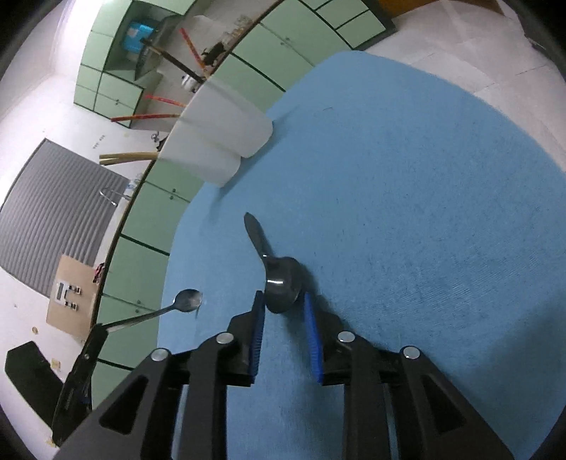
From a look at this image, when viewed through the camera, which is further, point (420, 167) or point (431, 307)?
point (420, 167)

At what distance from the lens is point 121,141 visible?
1.812 meters

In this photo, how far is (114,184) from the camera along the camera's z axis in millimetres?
1684

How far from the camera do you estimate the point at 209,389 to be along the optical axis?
1.95 inches

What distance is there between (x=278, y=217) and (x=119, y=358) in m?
1.485

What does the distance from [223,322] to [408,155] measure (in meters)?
0.211

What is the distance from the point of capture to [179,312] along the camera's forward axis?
31.5cm

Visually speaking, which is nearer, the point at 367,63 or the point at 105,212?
the point at 367,63

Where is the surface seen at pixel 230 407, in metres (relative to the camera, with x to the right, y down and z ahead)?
(-0.046, 0.146, 0.146)

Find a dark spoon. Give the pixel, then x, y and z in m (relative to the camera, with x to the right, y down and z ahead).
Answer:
(281, 283), at (-0.001, 0.026, 0.130)

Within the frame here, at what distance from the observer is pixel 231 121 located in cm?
24.8

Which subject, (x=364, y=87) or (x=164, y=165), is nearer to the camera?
(x=364, y=87)

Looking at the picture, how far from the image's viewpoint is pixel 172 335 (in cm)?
31.6

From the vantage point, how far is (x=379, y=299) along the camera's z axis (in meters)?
0.099

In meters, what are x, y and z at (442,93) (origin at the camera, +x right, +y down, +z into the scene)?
(0.117, -0.108, 0.098)

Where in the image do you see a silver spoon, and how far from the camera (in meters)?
[184,303], 0.251 meters

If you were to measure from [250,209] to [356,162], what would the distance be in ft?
0.439

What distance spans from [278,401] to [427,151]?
18.5 centimetres

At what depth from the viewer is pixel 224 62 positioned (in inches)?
52.49
